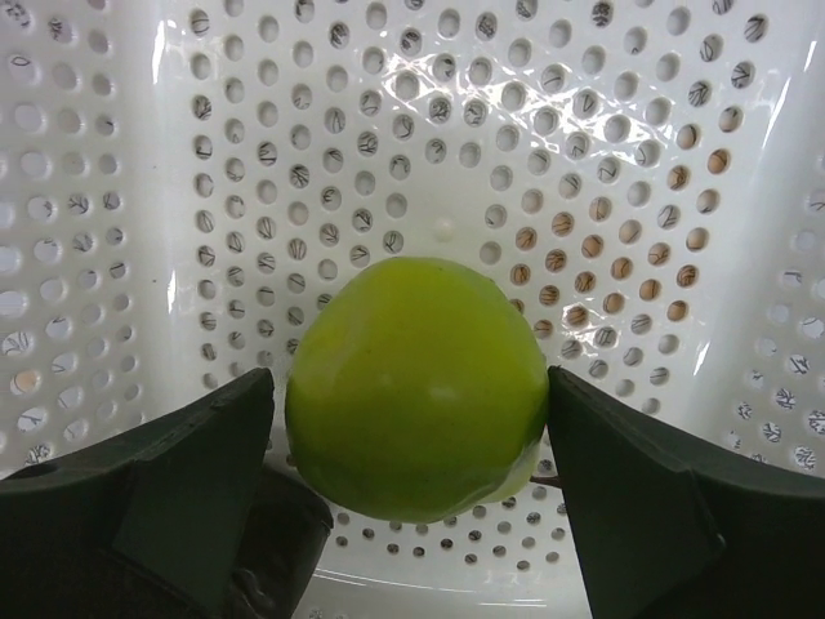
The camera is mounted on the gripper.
the green fruit at pixel (417,390) grip opening (inches): 2.6
